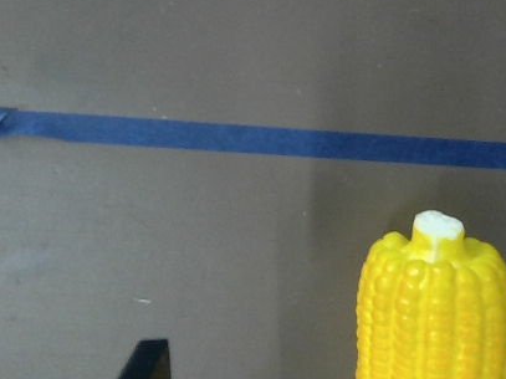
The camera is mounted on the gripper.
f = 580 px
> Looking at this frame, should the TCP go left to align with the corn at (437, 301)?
no
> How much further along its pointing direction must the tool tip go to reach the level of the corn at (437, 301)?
0.8 cm
